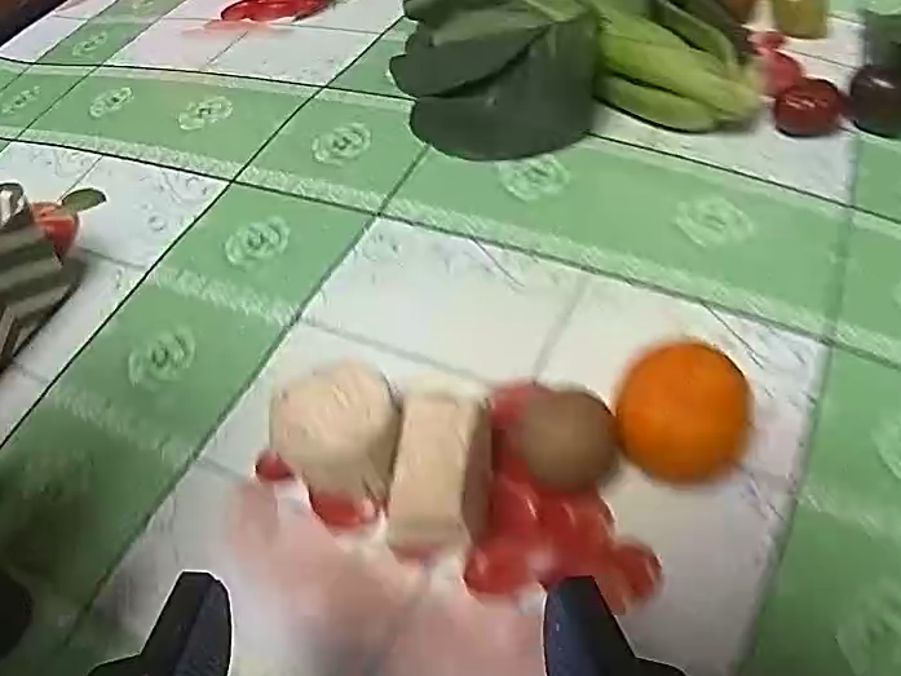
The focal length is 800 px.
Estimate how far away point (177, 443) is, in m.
0.198
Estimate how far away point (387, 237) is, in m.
0.231
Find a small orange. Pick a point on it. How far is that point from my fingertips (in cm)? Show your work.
Where the fingertips would meet: at (390, 607), depth ≈ 12.9 cm
Small orange: at (681, 405), depth ≈ 15.4 cm
Ahead = object depth − fingertip depth = 15.4 − 12.9 = 2.5 cm
Right of the fingertips ≈ 5.9 cm
Down from the fingertips ≈ -3.3 cm
Straight-line distance = √(ahead² + right² + down²) = √(2.5² + 5.9² + (-3.3)²) = 7.2 cm
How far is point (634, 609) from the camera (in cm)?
15.2
